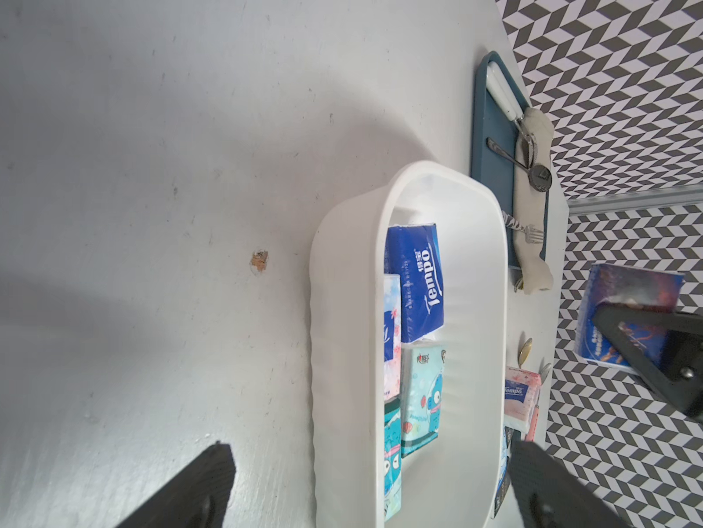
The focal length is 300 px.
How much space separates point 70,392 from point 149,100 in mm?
102

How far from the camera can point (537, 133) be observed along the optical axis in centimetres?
42.3

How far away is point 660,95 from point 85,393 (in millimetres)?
740

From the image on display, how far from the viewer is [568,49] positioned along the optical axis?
1.412 ft

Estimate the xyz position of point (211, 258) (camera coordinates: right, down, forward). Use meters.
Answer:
(-0.062, -0.002, 0.132)

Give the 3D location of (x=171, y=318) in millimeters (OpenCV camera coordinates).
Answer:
(-74, 21, 121)

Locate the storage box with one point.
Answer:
(344, 320)

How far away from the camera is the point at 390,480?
0.615 ft

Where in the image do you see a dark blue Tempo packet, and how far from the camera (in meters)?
(414, 282), 0.207 meters

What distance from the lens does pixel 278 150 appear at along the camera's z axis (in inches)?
6.11

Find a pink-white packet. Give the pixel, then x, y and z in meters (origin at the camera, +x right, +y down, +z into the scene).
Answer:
(520, 397), at (0.208, 0.154, 0.361)

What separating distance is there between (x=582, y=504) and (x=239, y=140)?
166 millimetres

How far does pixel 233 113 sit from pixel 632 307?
12.20 inches

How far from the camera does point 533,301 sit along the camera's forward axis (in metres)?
0.54

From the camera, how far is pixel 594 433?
2.183 ft

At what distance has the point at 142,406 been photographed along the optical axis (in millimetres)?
113

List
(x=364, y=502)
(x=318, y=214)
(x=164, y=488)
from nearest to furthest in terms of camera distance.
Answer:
1. (x=164, y=488)
2. (x=364, y=502)
3. (x=318, y=214)

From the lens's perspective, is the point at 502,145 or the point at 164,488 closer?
the point at 164,488

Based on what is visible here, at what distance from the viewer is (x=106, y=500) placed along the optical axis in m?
0.11

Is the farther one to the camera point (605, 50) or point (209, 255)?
point (605, 50)
